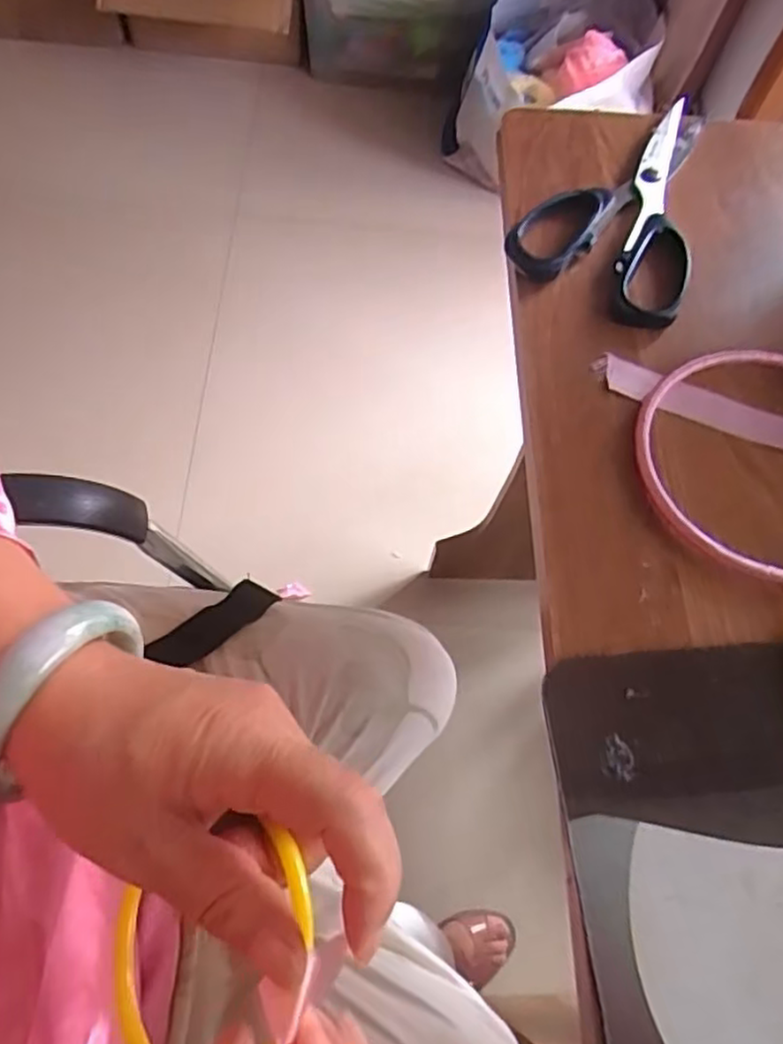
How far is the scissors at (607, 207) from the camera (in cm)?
40.8
